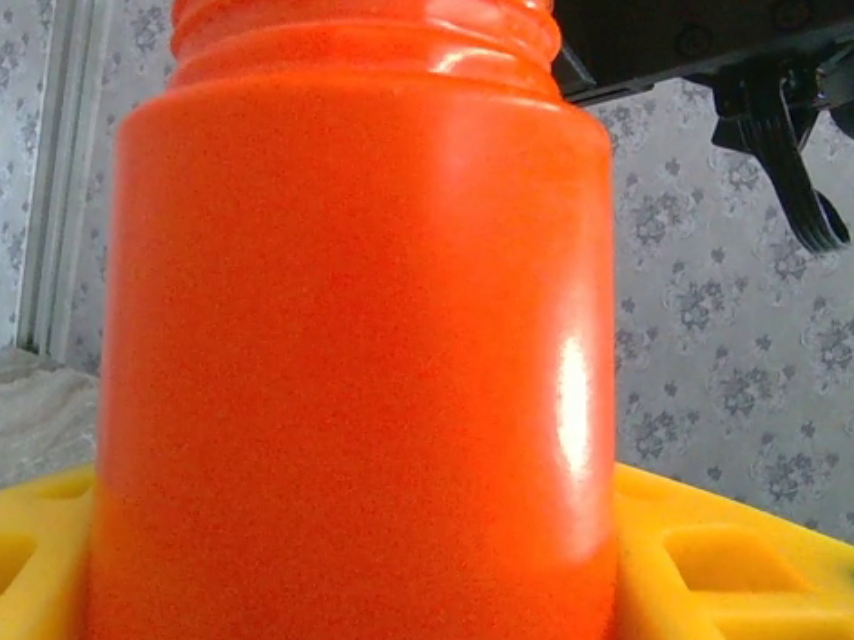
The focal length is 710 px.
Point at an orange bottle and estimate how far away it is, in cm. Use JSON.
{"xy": [358, 410], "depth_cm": 5.2}
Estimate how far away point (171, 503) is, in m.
0.05
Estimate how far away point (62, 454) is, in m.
0.59
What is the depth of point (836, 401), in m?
0.60
